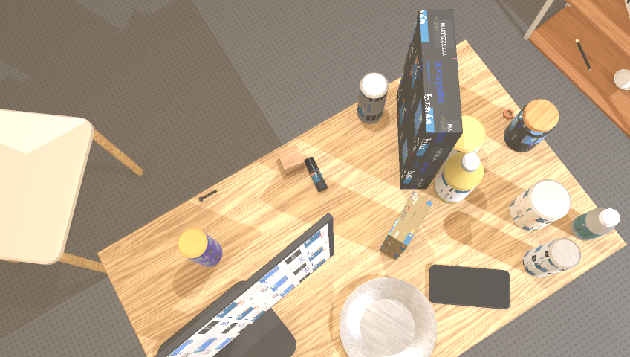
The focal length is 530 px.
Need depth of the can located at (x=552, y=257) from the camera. 34.4 inches
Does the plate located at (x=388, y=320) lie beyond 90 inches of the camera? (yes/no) no
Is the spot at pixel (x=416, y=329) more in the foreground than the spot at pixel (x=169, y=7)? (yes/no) yes
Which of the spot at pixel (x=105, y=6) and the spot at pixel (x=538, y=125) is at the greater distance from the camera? the spot at pixel (x=105, y=6)
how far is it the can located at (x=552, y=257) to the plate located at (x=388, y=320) 12.2 inches
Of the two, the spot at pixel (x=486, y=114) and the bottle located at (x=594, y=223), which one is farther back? the spot at pixel (x=486, y=114)
